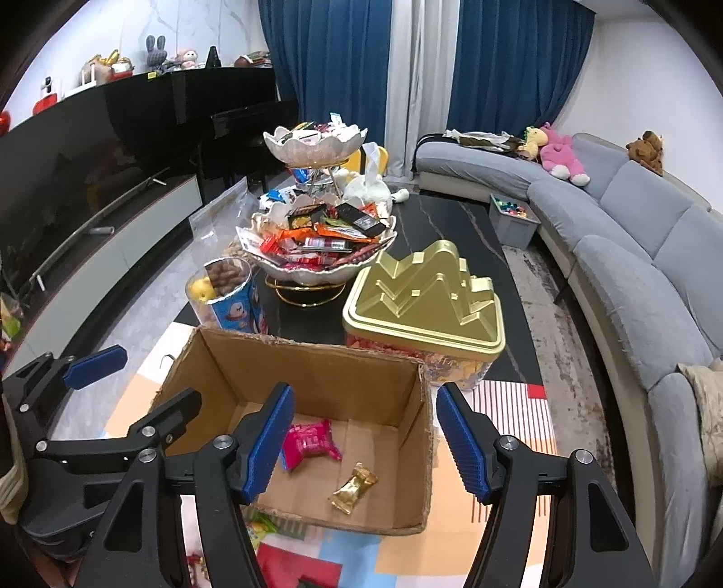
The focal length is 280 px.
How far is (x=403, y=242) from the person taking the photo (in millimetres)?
663

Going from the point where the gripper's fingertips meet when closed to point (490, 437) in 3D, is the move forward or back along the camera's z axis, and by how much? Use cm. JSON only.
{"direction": "back", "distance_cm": 4.3}

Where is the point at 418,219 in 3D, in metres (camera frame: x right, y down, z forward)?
(0.151, -0.264, 0.762)

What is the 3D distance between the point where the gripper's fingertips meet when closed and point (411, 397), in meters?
0.15

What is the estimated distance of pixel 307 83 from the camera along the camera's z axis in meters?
1.76

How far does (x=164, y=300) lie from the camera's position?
1084 millimetres

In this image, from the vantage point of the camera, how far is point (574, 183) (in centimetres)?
144.1

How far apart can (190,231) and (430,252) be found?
1713mm

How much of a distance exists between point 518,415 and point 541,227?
4.488ft

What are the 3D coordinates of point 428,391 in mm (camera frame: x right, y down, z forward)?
(51, 65, 216)

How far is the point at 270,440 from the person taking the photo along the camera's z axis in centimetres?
9.2

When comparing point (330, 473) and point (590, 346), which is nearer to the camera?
point (330, 473)

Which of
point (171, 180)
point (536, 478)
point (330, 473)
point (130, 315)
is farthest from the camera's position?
point (171, 180)

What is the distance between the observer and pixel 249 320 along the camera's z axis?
352mm

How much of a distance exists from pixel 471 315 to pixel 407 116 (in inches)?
92.23

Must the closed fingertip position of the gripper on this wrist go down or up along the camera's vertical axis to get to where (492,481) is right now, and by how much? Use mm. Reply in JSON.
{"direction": "down", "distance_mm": 17}

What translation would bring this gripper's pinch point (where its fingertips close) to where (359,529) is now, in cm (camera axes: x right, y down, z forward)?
(-0.5, 10.0, 0.6)

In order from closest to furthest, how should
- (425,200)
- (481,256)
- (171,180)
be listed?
1. (481,256)
2. (425,200)
3. (171,180)

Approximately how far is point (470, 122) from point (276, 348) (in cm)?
253.6

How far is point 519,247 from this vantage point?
4.810 ft

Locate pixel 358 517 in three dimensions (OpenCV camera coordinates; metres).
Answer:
(-0.008, 0.229, 0.249)

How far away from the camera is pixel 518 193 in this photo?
146.4 cm

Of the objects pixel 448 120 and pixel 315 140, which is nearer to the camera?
pixel 315 140

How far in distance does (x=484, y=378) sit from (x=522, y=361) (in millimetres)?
89

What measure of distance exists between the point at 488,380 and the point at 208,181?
1861mm

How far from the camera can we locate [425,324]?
1.053 feet

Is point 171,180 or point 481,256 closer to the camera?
point 481,256
